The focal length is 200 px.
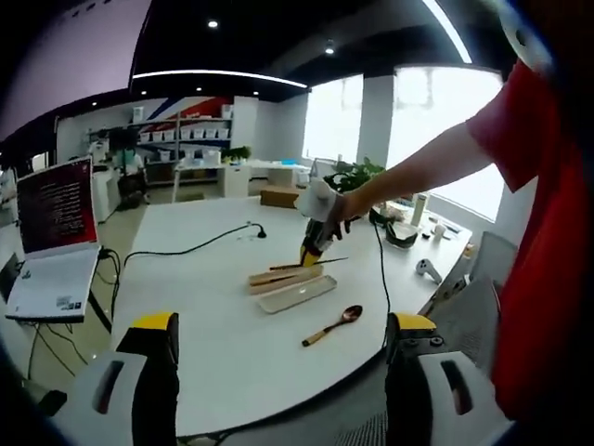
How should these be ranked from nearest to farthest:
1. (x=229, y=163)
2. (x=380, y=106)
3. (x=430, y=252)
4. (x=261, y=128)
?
(x=430, y=252), (x=380, y=106), (x=229, y=163), (x=261, y=128)

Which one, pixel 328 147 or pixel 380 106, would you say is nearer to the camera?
pixel 380 106

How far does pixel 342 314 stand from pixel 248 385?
28.2cm

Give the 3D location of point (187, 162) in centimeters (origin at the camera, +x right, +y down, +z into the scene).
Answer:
(-191.0, -116.2, 311.0)

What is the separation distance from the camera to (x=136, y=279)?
1.425 ft

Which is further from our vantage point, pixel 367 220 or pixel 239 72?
pixel 239 72

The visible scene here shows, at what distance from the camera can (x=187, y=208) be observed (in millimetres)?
1009

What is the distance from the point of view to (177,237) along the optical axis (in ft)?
2.302

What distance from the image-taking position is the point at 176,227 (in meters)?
0.784

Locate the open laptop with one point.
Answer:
(56,209)

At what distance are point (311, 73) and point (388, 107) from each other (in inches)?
95.86

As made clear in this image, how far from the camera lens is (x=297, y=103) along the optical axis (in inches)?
190.53

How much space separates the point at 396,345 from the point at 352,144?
3.974 meters

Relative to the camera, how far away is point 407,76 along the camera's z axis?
2.001 m

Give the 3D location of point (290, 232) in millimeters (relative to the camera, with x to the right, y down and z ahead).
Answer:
(-6, 31, 862)

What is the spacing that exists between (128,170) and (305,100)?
15.676 ft

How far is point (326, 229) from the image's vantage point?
1.312ft

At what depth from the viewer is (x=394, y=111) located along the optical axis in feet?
7.938
